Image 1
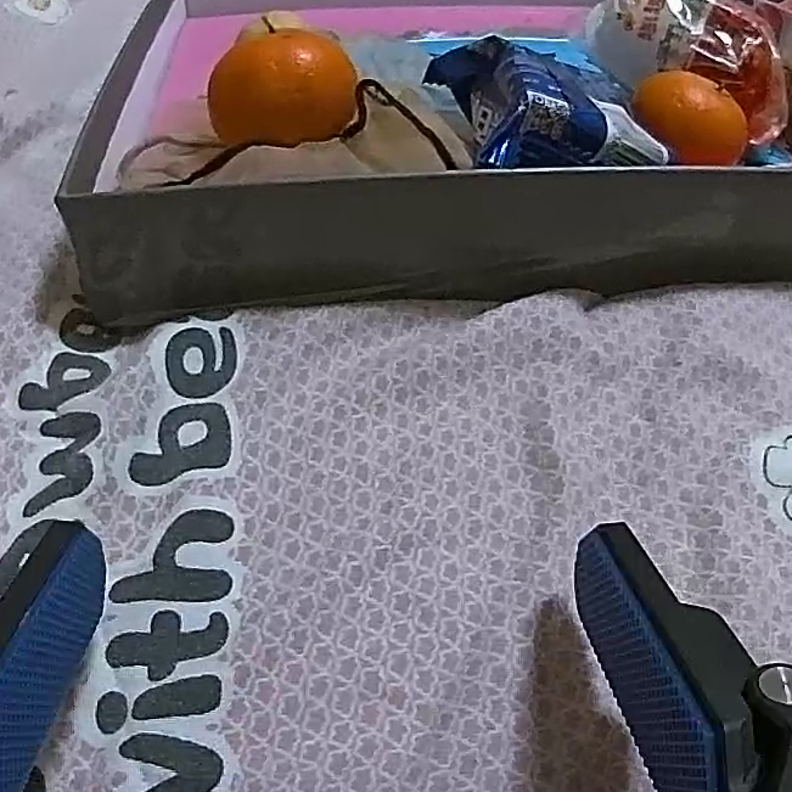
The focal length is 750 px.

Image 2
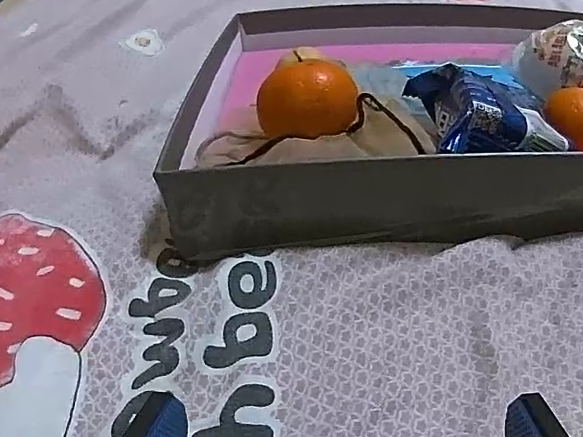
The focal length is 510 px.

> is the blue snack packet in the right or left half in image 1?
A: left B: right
B
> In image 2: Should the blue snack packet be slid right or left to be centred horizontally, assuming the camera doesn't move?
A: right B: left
B
